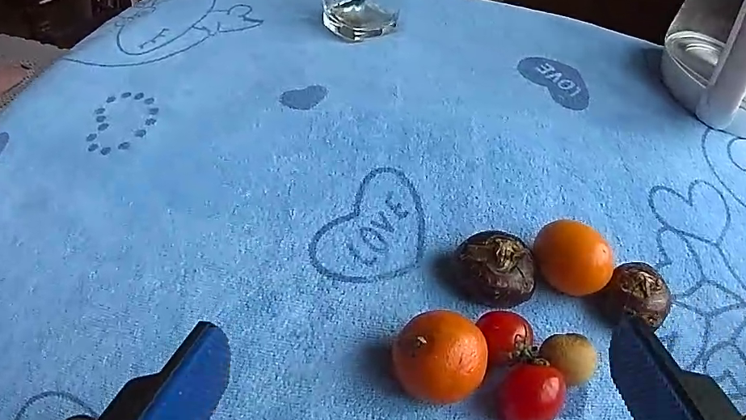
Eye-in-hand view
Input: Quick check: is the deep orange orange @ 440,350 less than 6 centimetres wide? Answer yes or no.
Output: yes
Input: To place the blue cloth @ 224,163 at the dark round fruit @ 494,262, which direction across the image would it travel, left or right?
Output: right
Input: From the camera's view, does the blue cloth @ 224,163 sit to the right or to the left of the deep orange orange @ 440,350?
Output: left
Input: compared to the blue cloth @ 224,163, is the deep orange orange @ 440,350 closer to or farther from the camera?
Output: closer
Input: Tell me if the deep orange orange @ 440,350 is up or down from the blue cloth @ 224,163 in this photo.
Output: down
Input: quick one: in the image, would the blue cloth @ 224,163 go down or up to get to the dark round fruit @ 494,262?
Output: down
